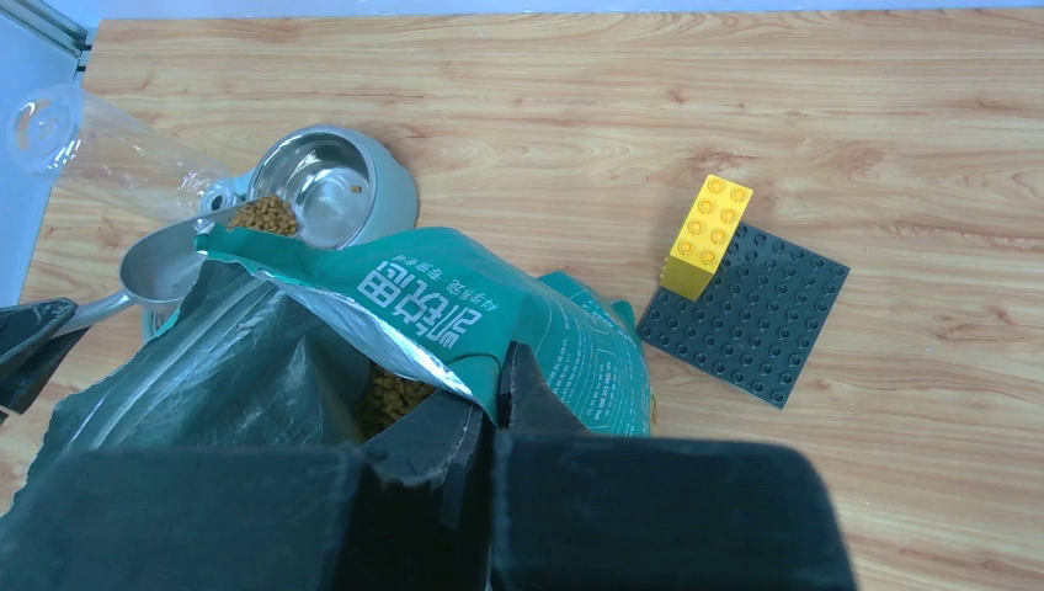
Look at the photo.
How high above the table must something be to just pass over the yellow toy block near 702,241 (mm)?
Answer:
around 112 mm
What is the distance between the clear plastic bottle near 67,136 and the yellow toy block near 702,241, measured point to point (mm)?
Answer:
around 424 mm
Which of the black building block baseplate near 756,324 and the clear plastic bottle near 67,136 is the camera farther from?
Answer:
the black building block baseplate
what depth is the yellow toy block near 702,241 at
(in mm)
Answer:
around 353 mm
